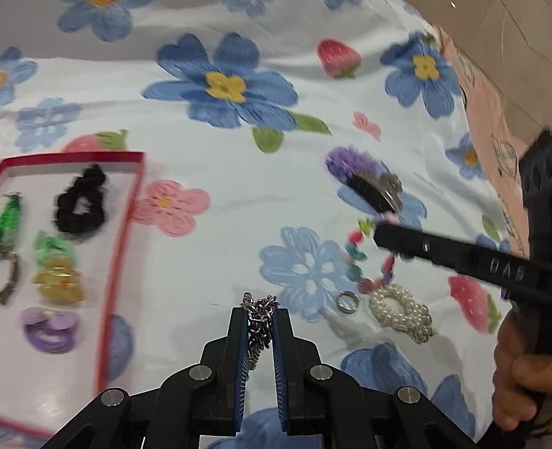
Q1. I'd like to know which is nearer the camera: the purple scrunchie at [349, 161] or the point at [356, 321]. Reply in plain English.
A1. The point at [356, 321] is closer to the camera.

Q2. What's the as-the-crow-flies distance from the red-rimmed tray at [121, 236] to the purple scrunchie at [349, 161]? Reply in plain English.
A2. Around 33.1 centimeters.

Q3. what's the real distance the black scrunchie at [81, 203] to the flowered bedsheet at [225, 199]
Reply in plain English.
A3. About 15.7 centimeters, straight-line.

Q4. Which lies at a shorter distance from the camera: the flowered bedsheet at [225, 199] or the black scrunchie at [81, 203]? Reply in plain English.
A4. Going with the black scrunchie.

